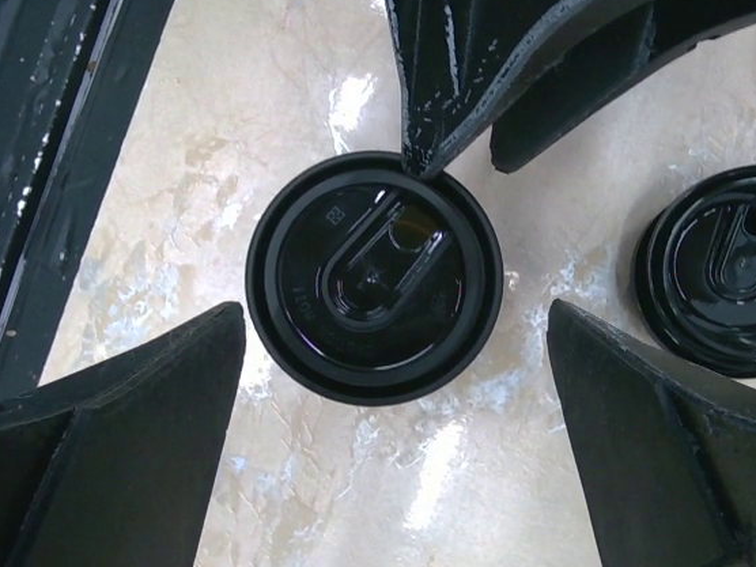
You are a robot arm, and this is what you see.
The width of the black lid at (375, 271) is 8.5 cm.
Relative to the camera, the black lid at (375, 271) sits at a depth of 17.4 cm.
